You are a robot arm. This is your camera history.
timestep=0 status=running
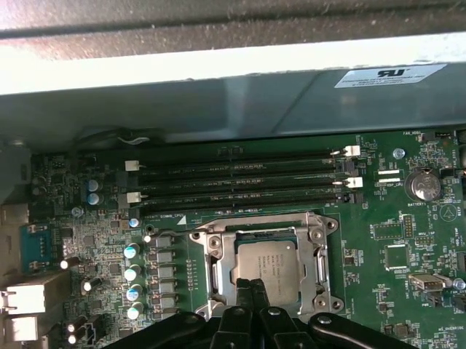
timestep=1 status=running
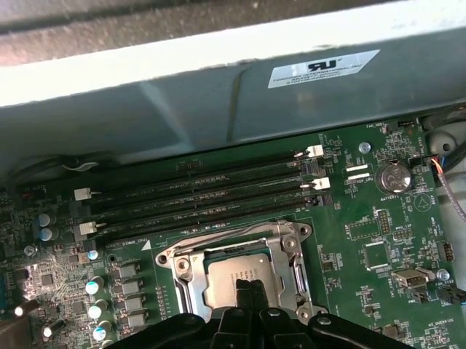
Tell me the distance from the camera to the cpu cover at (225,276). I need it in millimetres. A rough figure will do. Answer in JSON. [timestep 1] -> {"result_mm": 179}
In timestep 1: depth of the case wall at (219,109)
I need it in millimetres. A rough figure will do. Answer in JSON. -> {"result_mm": 108}
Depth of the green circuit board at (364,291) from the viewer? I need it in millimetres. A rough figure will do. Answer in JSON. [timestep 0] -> {"result_mm": 200}
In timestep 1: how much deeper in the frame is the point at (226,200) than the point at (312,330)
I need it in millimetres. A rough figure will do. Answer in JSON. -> {"result_mm": 86}
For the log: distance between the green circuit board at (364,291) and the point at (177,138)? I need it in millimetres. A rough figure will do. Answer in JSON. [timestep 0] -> {"result_mm": 168}
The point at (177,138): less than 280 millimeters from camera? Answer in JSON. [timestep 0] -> {"result": true}
